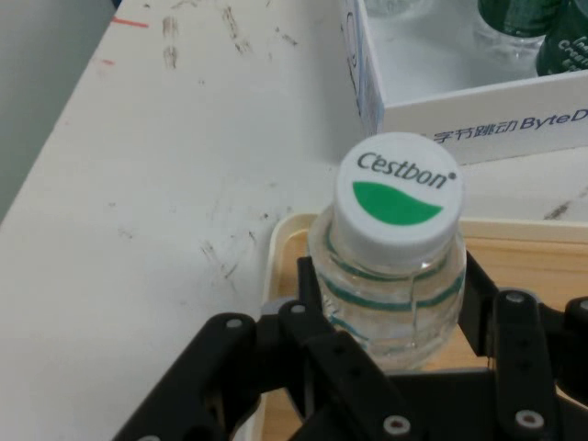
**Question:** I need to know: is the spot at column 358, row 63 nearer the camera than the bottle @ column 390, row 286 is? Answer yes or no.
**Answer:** no

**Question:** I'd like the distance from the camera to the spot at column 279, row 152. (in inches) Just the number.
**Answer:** 15.1

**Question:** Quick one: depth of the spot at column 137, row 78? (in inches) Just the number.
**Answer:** 16.6

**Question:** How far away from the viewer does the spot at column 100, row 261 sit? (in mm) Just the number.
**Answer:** 357

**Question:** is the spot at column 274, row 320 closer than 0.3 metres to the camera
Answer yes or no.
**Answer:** yes

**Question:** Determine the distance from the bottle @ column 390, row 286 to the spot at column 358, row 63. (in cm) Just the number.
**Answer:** 23.9

